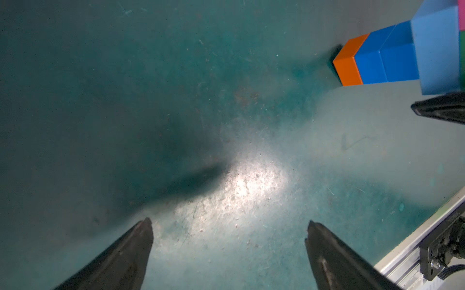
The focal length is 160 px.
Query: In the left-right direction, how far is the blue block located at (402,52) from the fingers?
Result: Right by 12.0 centimetres
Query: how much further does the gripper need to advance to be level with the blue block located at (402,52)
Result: 6.4 centimetres
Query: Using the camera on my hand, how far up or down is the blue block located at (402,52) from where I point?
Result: Up by 8.9 centimetres
